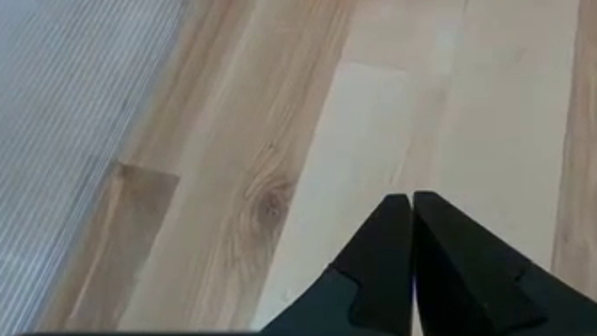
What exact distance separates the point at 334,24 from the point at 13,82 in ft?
0.450

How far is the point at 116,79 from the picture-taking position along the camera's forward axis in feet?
0.787

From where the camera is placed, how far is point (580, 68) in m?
0.197

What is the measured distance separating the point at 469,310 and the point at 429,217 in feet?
0.081

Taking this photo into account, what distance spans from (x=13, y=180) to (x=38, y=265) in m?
0.038

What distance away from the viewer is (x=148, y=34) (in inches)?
9.70

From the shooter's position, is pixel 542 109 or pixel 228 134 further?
pixel 228 134

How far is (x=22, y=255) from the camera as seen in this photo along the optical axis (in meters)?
0.214

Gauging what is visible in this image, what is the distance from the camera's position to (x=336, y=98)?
214mm

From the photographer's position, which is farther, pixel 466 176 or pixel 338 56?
pixel 338 56

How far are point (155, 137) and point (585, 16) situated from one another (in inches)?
6.68

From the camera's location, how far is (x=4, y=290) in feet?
0.688

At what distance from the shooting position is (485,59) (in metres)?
0.207

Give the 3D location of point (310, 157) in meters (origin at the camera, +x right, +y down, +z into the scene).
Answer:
(0.005, -0.004, 0.206)

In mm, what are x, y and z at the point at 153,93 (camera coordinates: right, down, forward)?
(-57, -30, 233)

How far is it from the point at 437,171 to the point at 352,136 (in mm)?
33

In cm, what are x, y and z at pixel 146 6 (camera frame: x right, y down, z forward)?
(-6.6, -7.1, 25.4)

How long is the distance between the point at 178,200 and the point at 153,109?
42 millimetres

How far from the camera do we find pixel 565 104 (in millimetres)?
193

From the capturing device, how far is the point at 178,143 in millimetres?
220

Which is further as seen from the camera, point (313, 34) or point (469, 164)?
point (313, 34)
